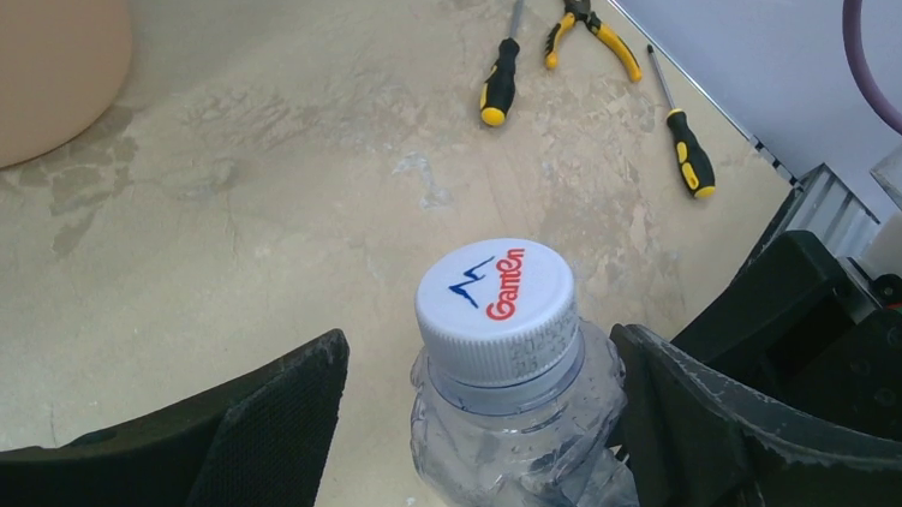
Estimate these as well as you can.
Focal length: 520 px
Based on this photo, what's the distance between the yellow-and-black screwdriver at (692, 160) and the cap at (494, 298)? Approximately 18.2in.
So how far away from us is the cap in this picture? Approximately 4.2in.
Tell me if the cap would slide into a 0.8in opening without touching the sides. No.
